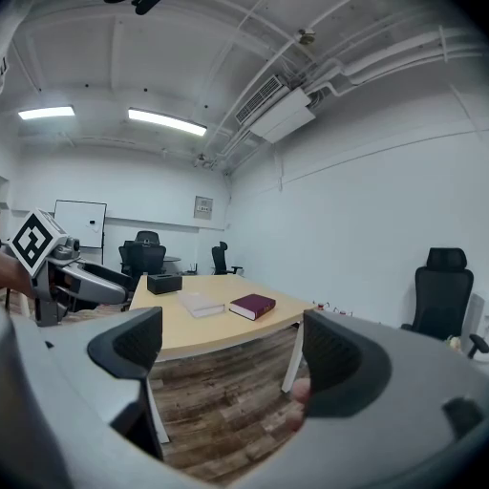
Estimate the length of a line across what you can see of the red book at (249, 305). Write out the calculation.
True span ≈ 17.1 cm
Endpoints: (234, 300), (267, 311)
Apparent span = √((267 - 234)² + (311 - 300)²) = 35 px
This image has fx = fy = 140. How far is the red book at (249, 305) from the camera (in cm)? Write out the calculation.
Distance = focal length × true span / apparent span = 140 × 17.1 / 35 = 68.4 cm
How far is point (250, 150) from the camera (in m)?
2.851
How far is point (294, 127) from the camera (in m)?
1.646
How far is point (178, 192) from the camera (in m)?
3.104
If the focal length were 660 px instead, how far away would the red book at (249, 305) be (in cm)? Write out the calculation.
Distance = focal length × true span / apparent span = 660 × 17.1 / 35 = 322.5 cm
